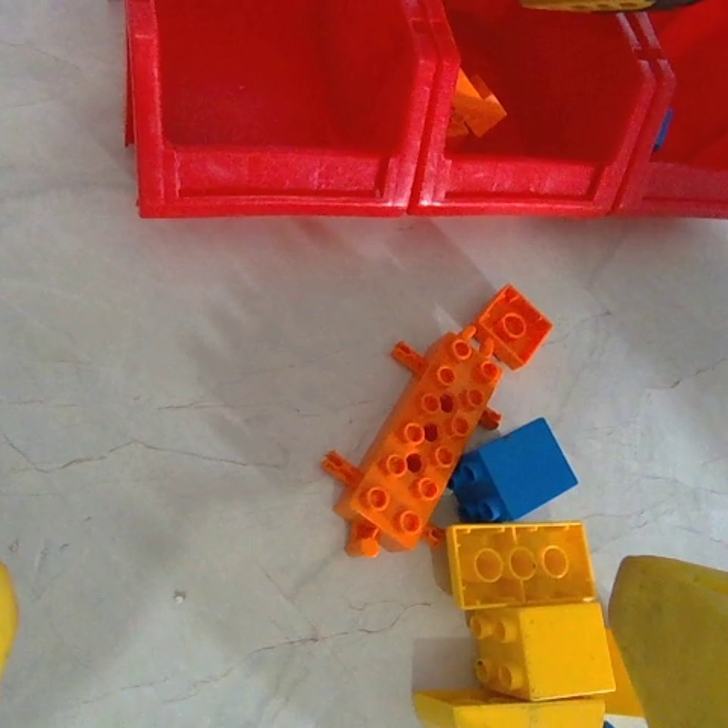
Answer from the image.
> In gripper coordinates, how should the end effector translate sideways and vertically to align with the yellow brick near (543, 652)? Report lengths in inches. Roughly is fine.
It's 3 in right and 5 in down in the gripper's frame.
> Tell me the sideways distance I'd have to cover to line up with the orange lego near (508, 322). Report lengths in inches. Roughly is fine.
About 4 in right.
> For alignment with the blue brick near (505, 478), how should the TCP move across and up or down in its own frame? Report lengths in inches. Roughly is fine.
The sideways and vertical offset from the gripper's axis to the blue brick near (505, 478) is 3 in right and 3 in down.
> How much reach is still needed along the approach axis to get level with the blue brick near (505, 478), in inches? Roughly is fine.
About 5 in.
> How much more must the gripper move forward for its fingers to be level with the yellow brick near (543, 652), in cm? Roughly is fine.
8 cm in the pointing direction.
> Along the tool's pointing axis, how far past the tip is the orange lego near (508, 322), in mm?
About 208 mm, forward only.
